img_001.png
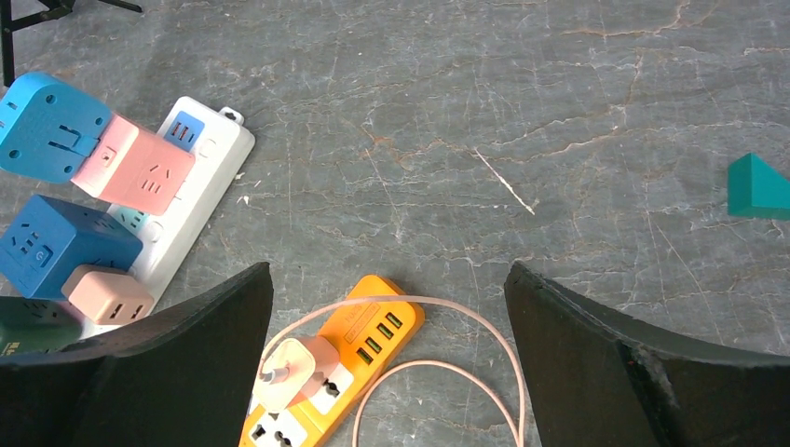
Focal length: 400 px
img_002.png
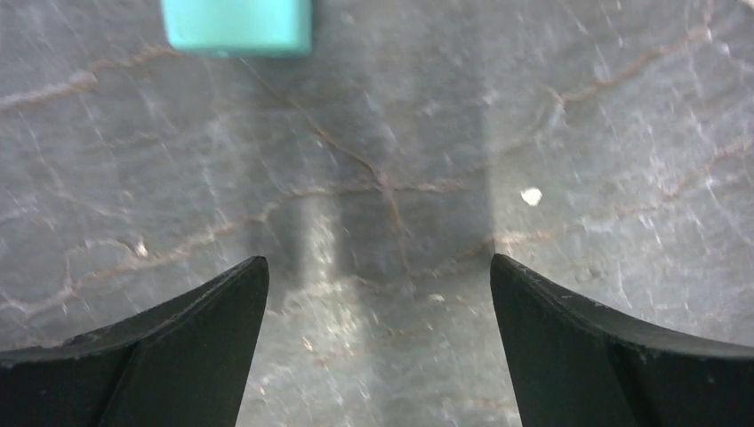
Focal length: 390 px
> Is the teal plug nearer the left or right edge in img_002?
left
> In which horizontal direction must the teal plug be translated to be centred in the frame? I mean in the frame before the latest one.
left
